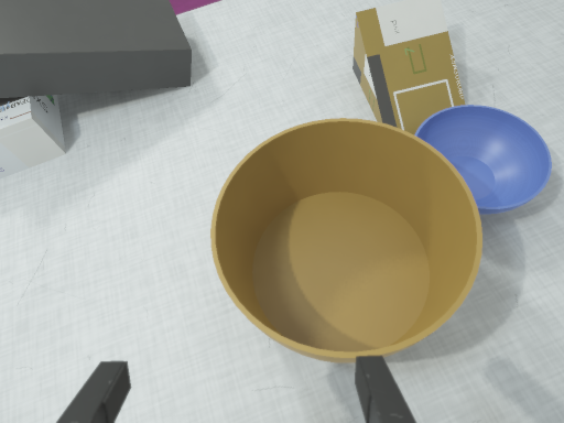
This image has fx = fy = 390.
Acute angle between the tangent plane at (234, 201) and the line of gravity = 5°
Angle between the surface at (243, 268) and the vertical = 9°
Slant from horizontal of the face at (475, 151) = 32°
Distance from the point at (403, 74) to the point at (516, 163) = 10.1 cm
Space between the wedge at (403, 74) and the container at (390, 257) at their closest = 5.1 cm
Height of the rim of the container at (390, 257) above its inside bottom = 6.2 cm
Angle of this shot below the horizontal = 60°
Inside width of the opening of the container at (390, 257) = 12.4 cm
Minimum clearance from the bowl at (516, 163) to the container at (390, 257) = 0.9 cm
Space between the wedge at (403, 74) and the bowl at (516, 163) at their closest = 1.8 cm
